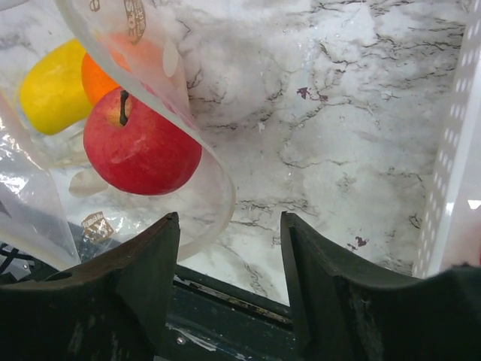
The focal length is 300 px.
Camera view: the orange fruit located at (98, 83) left or right of the gripper? Tell me briefly.
Answer:
Should be left.
Robot, is the white basket located at (445, 229) under 27 centimeters from your finger tips?
Answer:
Yes
Quick one: depth of the yellow fruit located at (54, 101)? In cm, please. Tell me briefly.
Answer:
Maybe 27.3 centimeters.
How far left/right must the TCP travel to sit in line with the yellow fruit located at (54, 101)? In cm, please. Tell me briefly.
Answer:
About 17.0 centimeters to the left.
